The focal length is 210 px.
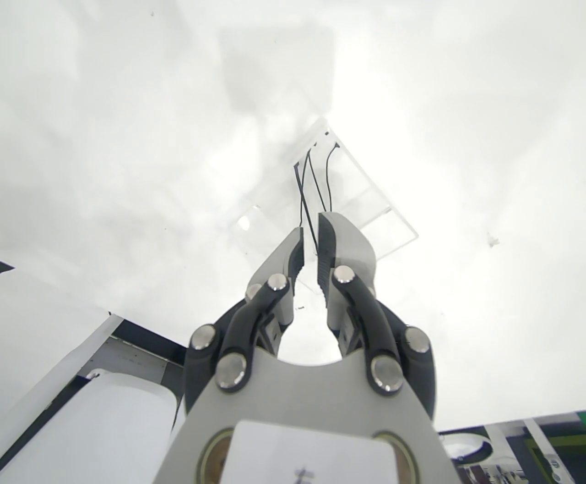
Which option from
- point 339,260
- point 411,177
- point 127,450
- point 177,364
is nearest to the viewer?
point 339,260

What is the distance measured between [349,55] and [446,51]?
0.181 ft

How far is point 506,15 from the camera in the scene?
108 mm

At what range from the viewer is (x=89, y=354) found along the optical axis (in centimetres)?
35.4

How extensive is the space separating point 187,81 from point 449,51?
15.7cm

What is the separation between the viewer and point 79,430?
0.822ft

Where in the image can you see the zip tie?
(313, 231)

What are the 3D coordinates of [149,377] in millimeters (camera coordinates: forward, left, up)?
(545, 429, -404)

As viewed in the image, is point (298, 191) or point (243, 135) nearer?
point (243, 135)

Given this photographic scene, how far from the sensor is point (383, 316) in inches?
2.88

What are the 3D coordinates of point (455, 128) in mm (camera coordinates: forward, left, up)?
(137, -97, 66)

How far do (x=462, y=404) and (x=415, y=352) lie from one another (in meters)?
0.478

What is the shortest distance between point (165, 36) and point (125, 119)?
6.2cm

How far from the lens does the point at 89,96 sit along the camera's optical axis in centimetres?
13.5

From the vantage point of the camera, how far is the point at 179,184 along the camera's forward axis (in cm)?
16.6

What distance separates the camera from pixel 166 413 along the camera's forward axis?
1.087ft

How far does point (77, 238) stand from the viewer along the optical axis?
20.2cm

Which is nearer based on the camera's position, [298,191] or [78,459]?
[298,191]

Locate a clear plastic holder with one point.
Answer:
(380, 216)
